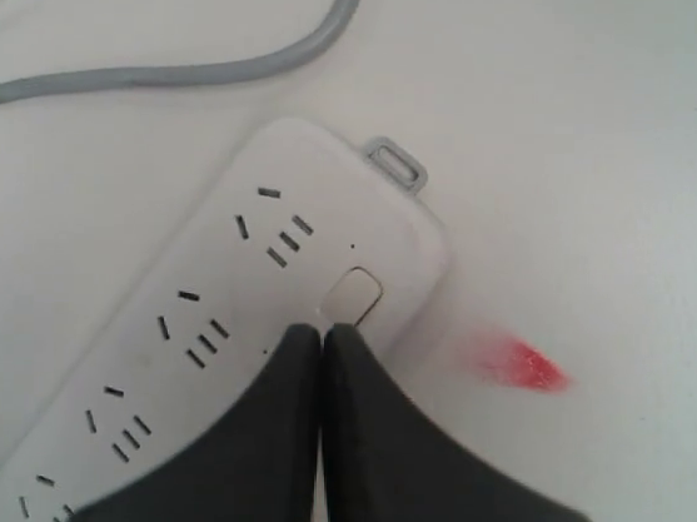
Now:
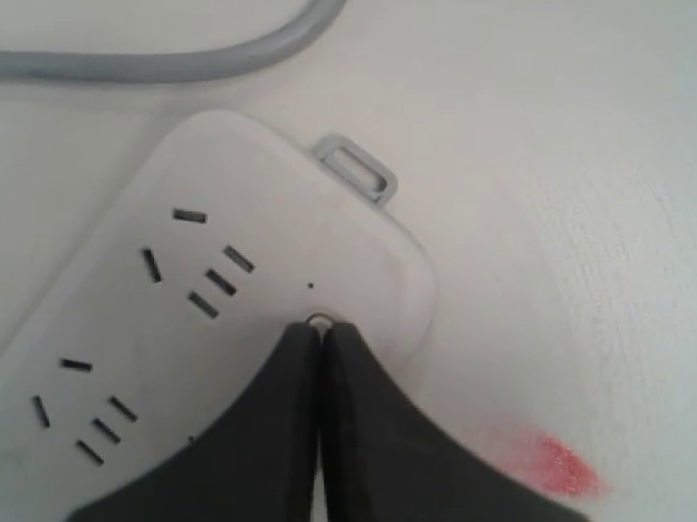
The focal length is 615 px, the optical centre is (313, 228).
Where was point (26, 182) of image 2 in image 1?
[130, 162]
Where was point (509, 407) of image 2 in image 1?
[489, 320]
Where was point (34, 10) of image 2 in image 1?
[132, 37]
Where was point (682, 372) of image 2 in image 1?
[627, 289]
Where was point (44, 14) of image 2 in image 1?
[139, 40]
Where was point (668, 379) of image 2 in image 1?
[616, 295]
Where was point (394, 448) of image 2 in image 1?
on the gripper
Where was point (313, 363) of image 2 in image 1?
on the gripper
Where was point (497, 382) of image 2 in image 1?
[479, 301]
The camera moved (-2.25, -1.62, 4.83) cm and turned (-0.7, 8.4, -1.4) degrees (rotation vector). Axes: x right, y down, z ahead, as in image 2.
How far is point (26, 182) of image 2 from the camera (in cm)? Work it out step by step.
Match in image 1: (130, 162)
Lens distortion: small
Without the rotation = (130, 162) rotated by (0.7, -8.4, 1.4) degrees = (28, 145)
Shift in y = 145 - 182 = -37 px
Pixels from centre = 145 - 228 = -83 px
Depth = (focal length · move down - pixels from centre · move ahead) / shift = (615 · (-1.62) - (-83) · 4.83) / (-37) = (-996.3 - (-400.89)) / (-37) = -595.41 / (-37) = 16.1 cm
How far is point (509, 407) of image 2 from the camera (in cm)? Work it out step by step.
Match in image 1: (489, 320)
Lens distortion: small
Without the rotation = (489, 320) rotated by (0.7, -8.4, 1.4) degrees = (392, 313)
Shift in x = 392 - 509 = -117 px
Pixels from centre = 392 - 313 = 79 px
Depth = (focal length · move right - pixels from centre · move ahead) / shift = (615 · (-2.25) - 79 · 4.83) / (-117) = (-1383.75 - 381.57) / (-117) = -1765.32 / (-117) = 15.1 cm
